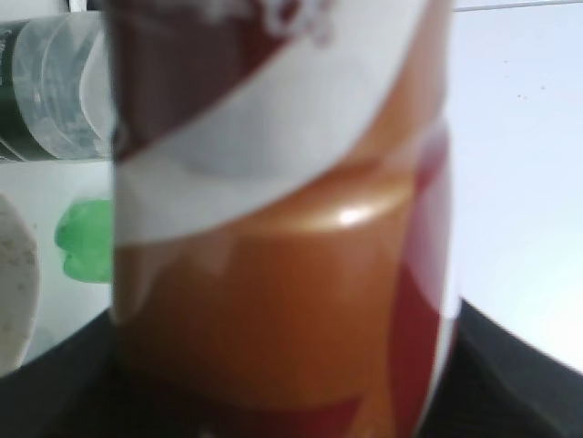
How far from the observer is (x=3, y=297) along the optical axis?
158 mm

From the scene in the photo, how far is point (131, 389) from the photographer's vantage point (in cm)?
7.4

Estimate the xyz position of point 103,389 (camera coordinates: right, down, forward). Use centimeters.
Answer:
(-2.8, 2.8, 6.7)

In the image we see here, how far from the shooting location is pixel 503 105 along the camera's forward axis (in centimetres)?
40.3

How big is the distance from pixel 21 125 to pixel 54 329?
178 mm

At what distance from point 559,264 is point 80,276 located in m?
0.413

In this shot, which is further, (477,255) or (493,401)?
(477,255)

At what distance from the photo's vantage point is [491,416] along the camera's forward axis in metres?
0.062

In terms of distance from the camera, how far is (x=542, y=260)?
426mm

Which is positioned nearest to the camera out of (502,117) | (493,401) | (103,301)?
(493,401)

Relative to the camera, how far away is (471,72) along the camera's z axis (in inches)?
15.76

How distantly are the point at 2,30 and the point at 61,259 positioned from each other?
0.583 feet

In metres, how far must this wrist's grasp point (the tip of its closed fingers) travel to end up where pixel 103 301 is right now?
0.279

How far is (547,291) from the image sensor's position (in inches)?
16.97

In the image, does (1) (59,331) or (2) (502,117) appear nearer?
(1) (59,331)

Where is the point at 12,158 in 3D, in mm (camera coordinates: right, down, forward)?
(-116, -18, 185)

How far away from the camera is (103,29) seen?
16.4 cm

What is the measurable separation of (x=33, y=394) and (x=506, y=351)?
0.246 ft

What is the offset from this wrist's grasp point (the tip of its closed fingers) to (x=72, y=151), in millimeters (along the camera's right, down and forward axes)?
(-87, -46, 58)

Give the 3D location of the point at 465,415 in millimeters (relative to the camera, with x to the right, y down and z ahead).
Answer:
(27, 33, 71)

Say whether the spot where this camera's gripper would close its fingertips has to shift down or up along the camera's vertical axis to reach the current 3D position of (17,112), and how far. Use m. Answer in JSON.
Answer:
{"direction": "up", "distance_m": 0.058}

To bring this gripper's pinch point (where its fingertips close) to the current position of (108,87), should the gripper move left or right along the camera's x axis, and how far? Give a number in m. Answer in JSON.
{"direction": "left", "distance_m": 0.067}

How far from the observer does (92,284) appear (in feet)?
1.111

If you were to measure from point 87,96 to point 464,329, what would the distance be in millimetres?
147

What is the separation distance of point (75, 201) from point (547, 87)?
40.2 centimetres

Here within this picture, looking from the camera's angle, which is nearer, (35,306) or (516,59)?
(35,306)

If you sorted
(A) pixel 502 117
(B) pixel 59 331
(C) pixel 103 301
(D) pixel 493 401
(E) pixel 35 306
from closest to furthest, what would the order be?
1. (D) pixel 493 401
2. (E) pixel 35 306
3. (B) pixel 59 331
4. (C) pixel 103 301
5. (A) pixel 502 117
